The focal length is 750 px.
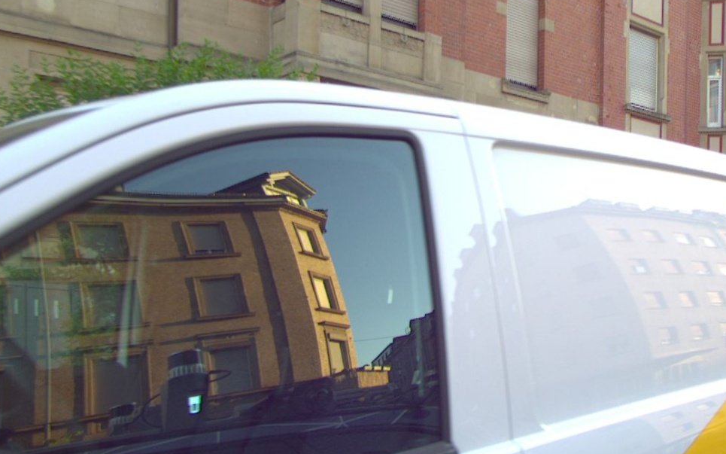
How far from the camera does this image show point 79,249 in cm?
107

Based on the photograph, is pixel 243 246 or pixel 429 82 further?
pixel 429 82

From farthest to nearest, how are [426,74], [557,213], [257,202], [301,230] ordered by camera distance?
[557,213] → [426,74] → [301,230] → [257,202]

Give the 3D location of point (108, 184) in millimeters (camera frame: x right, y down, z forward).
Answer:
(-353, -55, 1087)

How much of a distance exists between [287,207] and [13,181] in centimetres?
41

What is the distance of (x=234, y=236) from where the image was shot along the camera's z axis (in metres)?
1.17

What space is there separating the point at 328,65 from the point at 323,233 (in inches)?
11.2

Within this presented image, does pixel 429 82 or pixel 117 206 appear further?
pixel 429 82

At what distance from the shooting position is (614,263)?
5.56 feet

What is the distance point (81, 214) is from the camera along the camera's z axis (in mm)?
1099

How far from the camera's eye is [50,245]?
104 cm

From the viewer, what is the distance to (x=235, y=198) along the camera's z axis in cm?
121

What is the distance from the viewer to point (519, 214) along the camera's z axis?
5.09ft

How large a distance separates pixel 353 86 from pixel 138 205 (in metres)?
0.56

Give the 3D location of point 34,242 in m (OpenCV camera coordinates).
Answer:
(-0.44, 0.02, 1.04)

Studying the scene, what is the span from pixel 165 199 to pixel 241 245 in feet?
0.60

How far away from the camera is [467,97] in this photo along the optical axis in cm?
157

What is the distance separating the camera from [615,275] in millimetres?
1893

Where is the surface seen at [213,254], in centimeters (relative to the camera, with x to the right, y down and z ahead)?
(-22, 4, 113)

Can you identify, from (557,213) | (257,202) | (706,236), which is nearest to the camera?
(257,202)

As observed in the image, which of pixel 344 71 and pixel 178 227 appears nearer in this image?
pixel 178 227

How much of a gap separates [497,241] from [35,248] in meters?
0.84

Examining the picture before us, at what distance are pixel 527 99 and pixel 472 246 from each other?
39cm
